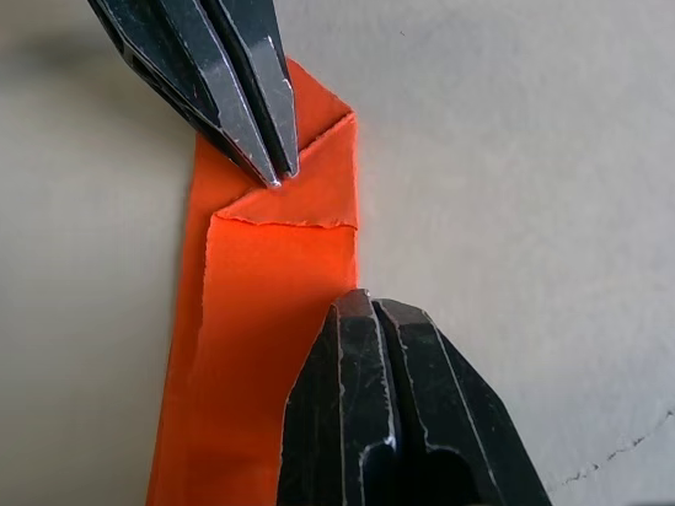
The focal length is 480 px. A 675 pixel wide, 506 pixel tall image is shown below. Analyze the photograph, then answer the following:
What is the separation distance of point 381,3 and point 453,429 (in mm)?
120

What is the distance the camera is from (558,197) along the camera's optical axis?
11.8 centimetres

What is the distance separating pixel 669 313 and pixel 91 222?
134 millimetres

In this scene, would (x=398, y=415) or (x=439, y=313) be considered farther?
(x=439, y=313)

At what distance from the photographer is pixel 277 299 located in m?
0.103

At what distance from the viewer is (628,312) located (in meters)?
0.109

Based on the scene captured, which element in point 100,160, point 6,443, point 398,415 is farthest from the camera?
point 100,160

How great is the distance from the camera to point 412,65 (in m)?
0.129

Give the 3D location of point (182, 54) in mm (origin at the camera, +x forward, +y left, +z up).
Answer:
(93, 30, 39)

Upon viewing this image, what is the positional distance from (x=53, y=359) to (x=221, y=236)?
42 mm

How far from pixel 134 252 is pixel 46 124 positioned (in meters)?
0.041

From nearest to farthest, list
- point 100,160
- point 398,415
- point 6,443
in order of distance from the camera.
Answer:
point 398,415 → point 6,443 → point 100,160

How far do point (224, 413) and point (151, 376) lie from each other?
17 mm

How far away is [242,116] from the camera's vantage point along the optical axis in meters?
0.099

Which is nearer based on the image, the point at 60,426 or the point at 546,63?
the point at 60,426

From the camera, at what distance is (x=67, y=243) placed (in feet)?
0.347

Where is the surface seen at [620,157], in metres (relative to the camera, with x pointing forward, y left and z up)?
(0.124, -0.074, 0.025)

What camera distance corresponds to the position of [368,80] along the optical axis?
12.6 centimetres

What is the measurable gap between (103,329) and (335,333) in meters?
0.054

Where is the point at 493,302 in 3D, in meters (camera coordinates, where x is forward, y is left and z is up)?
(0.107, -0.035, -0.011)

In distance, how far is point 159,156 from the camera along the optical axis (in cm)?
11.5

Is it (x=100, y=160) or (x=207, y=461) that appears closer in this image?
(x=207, y=461)

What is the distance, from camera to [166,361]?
0.321 ft
